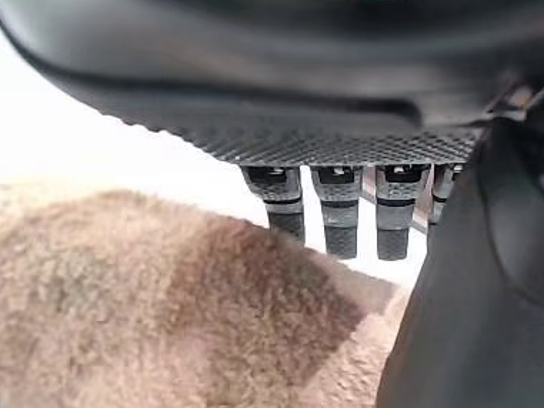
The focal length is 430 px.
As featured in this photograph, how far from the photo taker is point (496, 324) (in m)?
0.054

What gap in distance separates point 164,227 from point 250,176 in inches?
1.19

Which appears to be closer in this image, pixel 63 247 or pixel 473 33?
pixel 473 33

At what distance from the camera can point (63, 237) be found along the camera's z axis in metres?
0.135

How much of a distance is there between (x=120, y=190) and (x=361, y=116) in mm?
97

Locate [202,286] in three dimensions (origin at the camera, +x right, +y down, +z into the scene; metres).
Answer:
(-0.019, 0.023, 0.124)

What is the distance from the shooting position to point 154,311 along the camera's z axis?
0.401 feet

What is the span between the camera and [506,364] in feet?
0.180

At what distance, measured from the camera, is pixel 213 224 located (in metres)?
0.135

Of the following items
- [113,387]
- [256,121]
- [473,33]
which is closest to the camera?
[473,33]

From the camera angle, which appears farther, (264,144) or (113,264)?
(113,264)

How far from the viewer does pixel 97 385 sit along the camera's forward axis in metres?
0.120

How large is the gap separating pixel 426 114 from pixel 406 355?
4.1 centimetres

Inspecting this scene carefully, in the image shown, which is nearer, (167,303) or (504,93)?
(504,93)

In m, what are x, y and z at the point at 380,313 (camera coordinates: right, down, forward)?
(0.030, 0.031, 0.118)

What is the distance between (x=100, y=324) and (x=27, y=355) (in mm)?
21

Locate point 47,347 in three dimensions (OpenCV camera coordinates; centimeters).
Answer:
(-5.8, 3.9, 12.6)

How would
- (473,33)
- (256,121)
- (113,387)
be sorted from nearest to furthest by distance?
(473,33), (256,121), (113,387)

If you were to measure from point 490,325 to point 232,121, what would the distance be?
4.9cm

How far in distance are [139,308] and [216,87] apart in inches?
3.10

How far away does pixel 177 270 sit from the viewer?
0.126 meters

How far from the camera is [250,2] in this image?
0.171 feet

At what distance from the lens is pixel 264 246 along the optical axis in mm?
129
